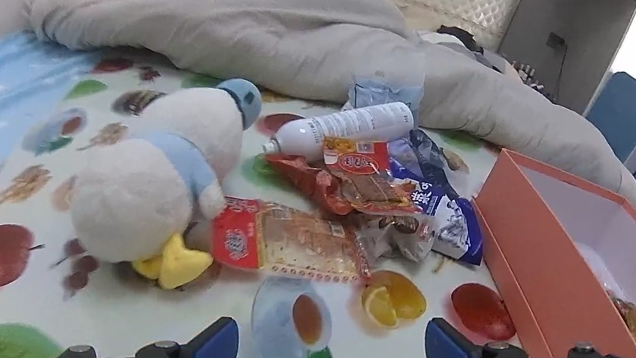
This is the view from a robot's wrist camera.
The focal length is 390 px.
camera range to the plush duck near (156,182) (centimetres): 26.3
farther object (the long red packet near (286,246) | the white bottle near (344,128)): white bottle
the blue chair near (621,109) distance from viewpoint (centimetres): 145.5
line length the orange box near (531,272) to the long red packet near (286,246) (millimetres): 265
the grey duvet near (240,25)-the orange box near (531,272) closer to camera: orange box
